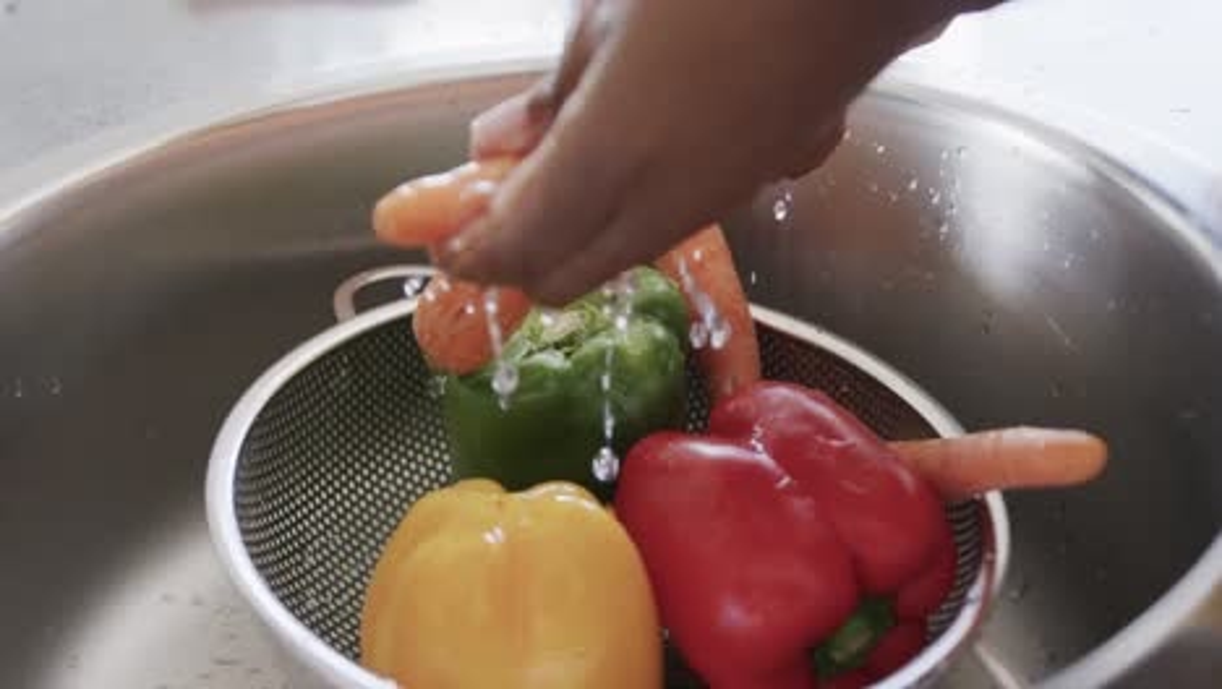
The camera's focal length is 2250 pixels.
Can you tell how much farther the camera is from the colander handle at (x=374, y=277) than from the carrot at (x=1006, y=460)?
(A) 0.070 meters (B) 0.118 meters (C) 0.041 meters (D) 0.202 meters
B

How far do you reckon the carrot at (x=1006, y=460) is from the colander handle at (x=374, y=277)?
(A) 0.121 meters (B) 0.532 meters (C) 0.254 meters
C

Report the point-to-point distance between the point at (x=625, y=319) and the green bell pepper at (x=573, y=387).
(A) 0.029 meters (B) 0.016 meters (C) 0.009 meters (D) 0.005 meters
A

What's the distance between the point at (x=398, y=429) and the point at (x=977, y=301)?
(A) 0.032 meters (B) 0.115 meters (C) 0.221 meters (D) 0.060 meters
C

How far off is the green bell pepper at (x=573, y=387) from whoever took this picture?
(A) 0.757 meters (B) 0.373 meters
A

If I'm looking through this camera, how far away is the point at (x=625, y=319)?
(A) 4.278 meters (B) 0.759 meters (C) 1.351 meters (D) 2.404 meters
B

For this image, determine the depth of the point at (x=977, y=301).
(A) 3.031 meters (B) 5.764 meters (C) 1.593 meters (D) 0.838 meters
D

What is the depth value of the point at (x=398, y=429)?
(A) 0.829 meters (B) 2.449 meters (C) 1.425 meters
A

